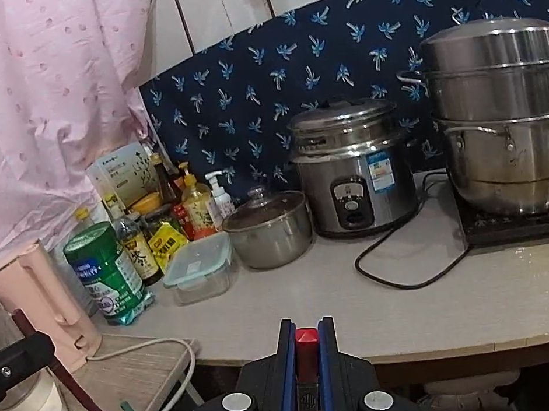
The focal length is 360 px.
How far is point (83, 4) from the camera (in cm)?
67.2
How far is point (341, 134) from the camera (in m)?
0.648
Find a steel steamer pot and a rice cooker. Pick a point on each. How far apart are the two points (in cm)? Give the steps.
Steel steamer pot: at (502, 80), depth ~ 43.3 cm
Rice cooker: at (349, 146), depth ~ 65.3 cm
Gap across the image ~ 21.2 cm
Depth gap = 65.3 - 43.3 = 22.0 cm
Straight-line distance = sqrt(gap across the image**2 + depth gap**2) = sqrt(21.2**2 + 22.0**2) = 30.6 cm
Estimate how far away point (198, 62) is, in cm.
90.1
